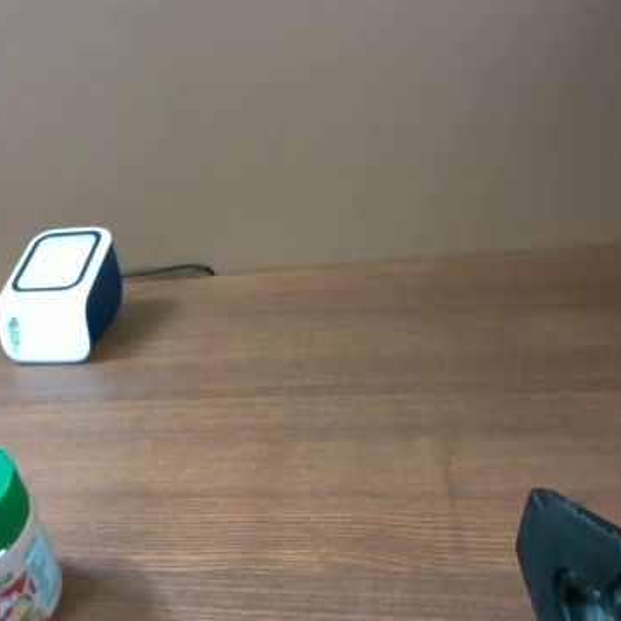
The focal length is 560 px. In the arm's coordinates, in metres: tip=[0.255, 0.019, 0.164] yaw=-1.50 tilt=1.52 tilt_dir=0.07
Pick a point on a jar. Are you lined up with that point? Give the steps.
Jar: pixel (16, 578)
Going straight down, the gripper lands: below the image
Gap right in the image ≈ -0.117 m
Gap up in the image ≈ 0.090 m
Image right, in the arm's axes = (cos(yaw), sin(yaw)) = (cos(-1.50), sin(-1.50)) = (0.071, -0.997)
Image up, in the arm's axes = (-sin(yaw), cos(yaw)) = (0.997, 0.071)
Move = gap right * image right + gap up * image up = -0.117 * (0.071, -0.997) + 0.090 * (0.997, 0.071) = (0.081, 0.123) m
Target = tip + move = (0.255, 0.019) + (0.081, 0.123) = (0.336, 0.142) m
Length of the move = sqrt(0.081^2 + 0.123^2) = 0.147 m
Lined up (within 0.02 m)? 0.147 >= 0.02, so no
